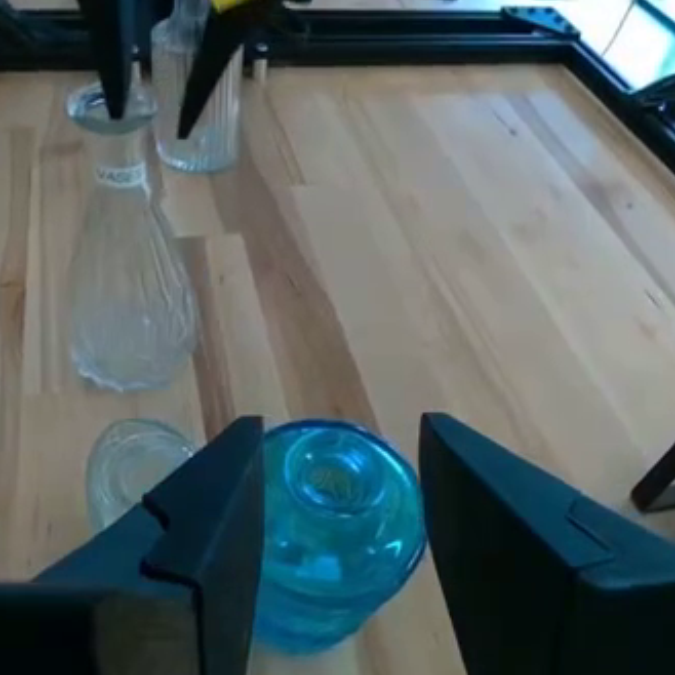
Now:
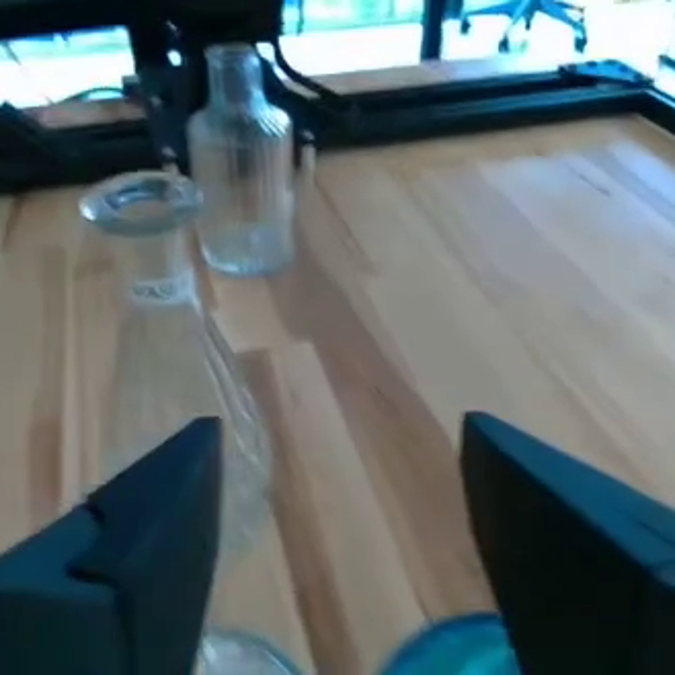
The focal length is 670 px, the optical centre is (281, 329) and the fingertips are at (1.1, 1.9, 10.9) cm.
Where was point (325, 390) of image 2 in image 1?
[247, 275]
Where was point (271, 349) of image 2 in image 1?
[207, 237]
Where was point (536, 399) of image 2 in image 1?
[417, 300]
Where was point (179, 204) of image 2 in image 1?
[142, 111]
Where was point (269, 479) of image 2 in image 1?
[192, 335]
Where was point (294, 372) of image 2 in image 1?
[223, 258]
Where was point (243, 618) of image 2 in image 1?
[160, 414]
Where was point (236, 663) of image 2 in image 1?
[153, 437]
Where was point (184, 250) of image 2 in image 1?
[141, 144]
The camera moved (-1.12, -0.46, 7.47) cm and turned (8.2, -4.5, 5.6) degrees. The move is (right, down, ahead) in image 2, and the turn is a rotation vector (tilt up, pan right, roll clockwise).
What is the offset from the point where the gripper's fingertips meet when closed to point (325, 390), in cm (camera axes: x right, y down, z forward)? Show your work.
Match in image 1: (247, 275)
Lens distortion: small
With the camera's turn undone = (247, 275) rotated by (-8.2, 4.5, -5.6) degrees = (299, 372)
Shift in x = 299 − 325 = -26 px
Pixels from centre = 299 − 281 = 18 px
Depth = (focal length × move right − pixels from centre × move ahead) / shift = (670 × (-1.12) − 18 × 7.47) / (-26) = (-750.4 − 134.46) / (-26) = -884.86 / (-26) = 34.0 cm
Right of the camera = (x − centre x) × depth / focal length = (325 − 281) × 34.0 / 670 = 2.2 cm
Down from the camera = (y − centre y) × depth / focal length = (390 − 329) × 34.0 / 670 = 3.1 cm
Offset = (right, down, depth) − fingertips = (2.2, 3.1, 34.0) − (1.1, 1.9, 10.9) = (1.1, 1.2, 23.1) cm
Is that point where the fingertips would close? no
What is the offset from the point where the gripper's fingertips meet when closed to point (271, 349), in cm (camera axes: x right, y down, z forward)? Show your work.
Match in image 1: (207, 237)
Lens distortion: small, but the parallax is too slight for a reliable depth
Depth by eye ≈ 36.0 cm
Right of the camera = (x − centre x) × depth / focal length = (271 − 281) × 36.0 / 670 = -0.5 cm
Down from the camera = (y − centre y) × depth / focal length = (349 − 329) × 36.0 / 670 = 1.1 cm
Offset = (right, down, depth) − fingertips = (-0.5, 1.1, 36.0) − (1.1, 1.9, 10.9) = (-1.6, -0.8, 25.1) cm
Is that point where the fingertips would close? no
